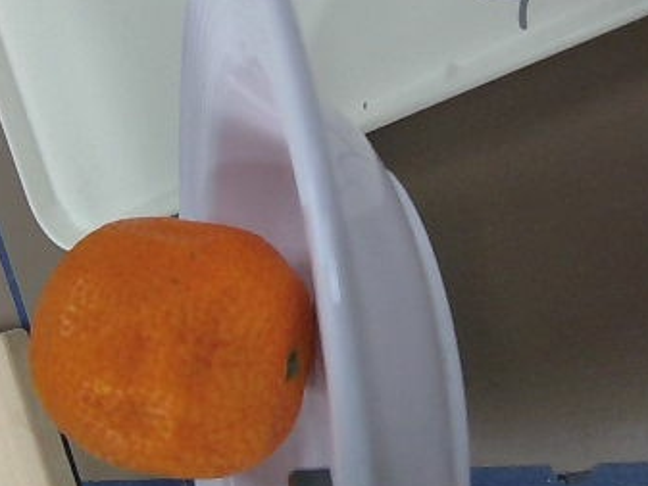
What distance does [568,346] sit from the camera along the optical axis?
0.260 meters

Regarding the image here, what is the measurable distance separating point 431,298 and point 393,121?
0.057 meters

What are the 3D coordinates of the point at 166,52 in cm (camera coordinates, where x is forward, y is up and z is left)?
(34.4, 7.4, 6.2)

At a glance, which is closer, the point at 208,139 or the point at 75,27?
the point at 208,139

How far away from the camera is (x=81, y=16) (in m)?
0.375

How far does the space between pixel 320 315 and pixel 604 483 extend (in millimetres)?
139

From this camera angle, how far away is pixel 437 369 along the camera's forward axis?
0.267 metres

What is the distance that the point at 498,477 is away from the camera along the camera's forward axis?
28.8 centimetres

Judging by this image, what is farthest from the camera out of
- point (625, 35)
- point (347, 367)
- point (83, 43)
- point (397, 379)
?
point (83, 43)

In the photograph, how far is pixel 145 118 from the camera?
362 millimetres

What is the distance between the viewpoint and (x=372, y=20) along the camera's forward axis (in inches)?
10.91

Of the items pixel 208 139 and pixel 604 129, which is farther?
pixel 208 139

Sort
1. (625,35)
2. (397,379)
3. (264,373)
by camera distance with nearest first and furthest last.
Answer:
(264,373), (625,35), (397,379)

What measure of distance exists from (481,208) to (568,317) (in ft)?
0.131

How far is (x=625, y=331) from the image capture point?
24.8cm

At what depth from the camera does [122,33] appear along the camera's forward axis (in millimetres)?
359

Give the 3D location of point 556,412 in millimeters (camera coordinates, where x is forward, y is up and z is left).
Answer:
(268, -49, -68)

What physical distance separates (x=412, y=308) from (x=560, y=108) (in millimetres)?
71

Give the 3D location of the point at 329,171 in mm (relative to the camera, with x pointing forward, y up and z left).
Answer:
(167, 13, -1)

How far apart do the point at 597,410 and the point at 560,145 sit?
0.248 ft

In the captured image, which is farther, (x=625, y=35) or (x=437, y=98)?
(x=437, y=98)

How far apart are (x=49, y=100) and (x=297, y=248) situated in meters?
0.212

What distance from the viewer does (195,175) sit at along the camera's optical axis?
0.283 m
